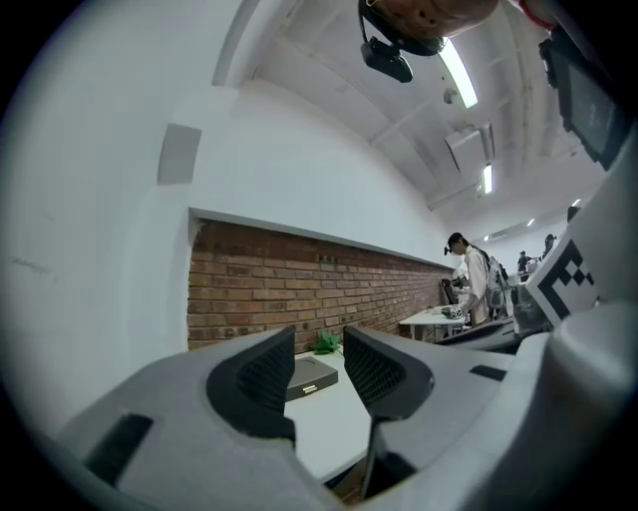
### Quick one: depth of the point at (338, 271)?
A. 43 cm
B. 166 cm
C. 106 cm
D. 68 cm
C. 106 cm

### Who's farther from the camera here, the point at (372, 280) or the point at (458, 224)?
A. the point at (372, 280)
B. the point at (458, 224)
B. the point at (458, 224)

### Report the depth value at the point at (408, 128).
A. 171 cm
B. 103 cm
A. 171 cm

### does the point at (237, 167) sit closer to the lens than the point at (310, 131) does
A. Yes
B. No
A. Yes

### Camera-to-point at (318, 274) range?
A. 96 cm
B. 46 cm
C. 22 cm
A. 96 cm

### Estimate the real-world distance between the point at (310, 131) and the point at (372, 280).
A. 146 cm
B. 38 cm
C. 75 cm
A. 146 cm

